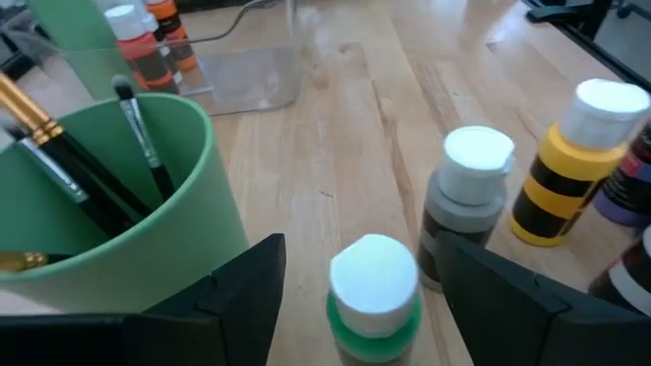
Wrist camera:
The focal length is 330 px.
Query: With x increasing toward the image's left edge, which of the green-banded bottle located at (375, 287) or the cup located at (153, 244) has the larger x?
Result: the cup
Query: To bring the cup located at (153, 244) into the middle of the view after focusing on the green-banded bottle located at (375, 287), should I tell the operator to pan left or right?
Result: left
